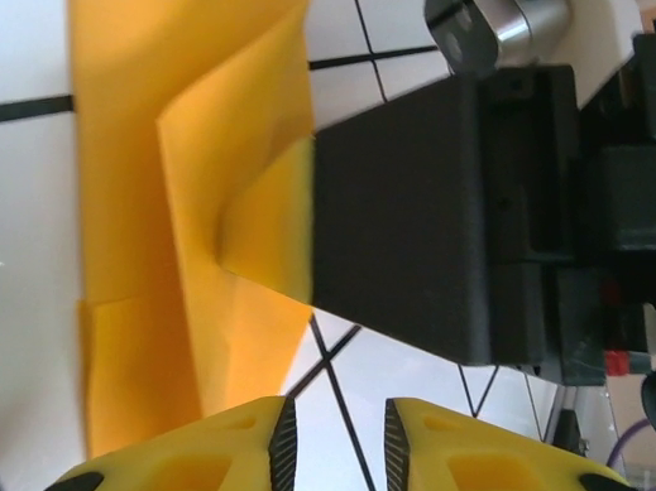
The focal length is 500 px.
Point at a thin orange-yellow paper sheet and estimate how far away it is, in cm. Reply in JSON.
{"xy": [191, 70], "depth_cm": 14.3}
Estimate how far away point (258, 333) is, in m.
0.151
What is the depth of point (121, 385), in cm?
11.4
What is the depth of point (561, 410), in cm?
43.6
